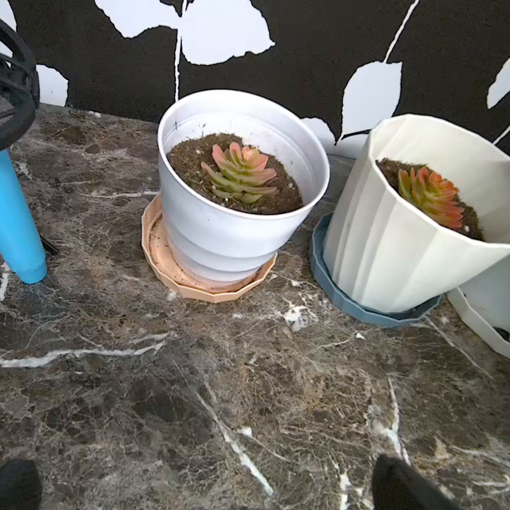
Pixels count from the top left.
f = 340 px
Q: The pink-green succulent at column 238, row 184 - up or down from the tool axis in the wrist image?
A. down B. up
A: B. up
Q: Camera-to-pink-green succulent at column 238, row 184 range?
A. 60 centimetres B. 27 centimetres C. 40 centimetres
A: B. 27 centimetres
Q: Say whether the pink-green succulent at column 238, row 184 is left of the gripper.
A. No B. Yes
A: A. No
